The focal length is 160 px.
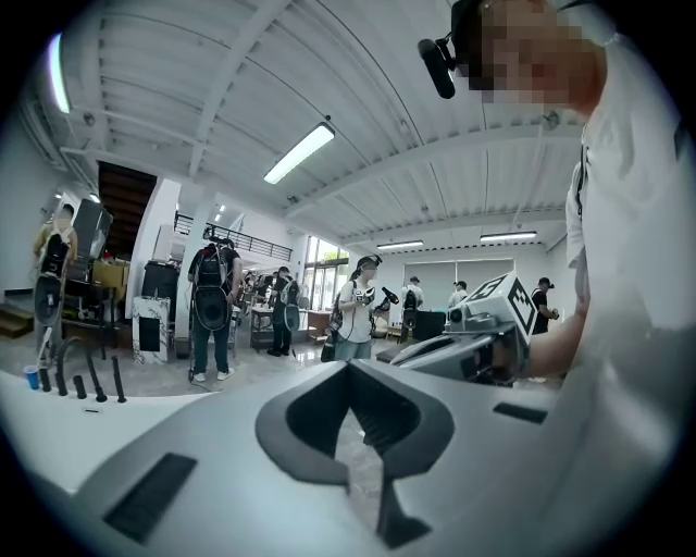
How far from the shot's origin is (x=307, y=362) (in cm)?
249.9

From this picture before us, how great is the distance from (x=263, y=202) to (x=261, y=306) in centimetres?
201.4

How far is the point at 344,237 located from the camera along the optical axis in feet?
14.965

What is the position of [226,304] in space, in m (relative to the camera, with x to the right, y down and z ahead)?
(-1.346, 0.280, 1.571)

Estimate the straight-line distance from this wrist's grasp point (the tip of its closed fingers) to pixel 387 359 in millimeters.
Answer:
1014

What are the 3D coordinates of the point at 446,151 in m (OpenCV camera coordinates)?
(1.055, -1.372, 1.355)

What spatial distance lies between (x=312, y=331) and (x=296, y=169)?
3.338 m

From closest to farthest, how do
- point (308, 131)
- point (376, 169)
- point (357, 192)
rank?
1. point (308, 131)
2. point (376, 169)
3. point (357, 192)

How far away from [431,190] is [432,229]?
1085 millimetres

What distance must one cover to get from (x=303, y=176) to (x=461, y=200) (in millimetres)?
2659

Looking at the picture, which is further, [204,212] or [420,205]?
[420,205]

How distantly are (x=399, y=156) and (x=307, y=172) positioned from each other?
1339 mm

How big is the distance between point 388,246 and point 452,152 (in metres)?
2.708

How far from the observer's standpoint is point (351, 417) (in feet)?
4.246

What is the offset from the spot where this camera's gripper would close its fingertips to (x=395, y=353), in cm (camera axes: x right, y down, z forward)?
(32.3, 47.2, 97.3)

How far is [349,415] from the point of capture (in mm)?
1321

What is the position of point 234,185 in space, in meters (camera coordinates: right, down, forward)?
(-2.010, -1.650, 2.333)

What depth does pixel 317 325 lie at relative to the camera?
12.426ft

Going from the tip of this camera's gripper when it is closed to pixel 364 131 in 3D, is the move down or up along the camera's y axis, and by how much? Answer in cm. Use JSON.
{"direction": "up", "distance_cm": 167.6}

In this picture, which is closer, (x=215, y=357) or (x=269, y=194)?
(x=215, y=357)

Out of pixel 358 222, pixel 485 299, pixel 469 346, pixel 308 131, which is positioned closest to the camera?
pixel 469 346

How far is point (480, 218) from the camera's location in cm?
261.0

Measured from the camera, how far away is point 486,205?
7.518 feet

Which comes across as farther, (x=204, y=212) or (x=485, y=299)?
(x=204, y=212)

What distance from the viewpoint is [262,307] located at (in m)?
2.893

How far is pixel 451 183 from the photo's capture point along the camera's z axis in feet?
6.624

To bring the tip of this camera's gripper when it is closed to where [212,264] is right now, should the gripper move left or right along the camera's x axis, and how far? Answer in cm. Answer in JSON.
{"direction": "left", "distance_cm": 146.9}
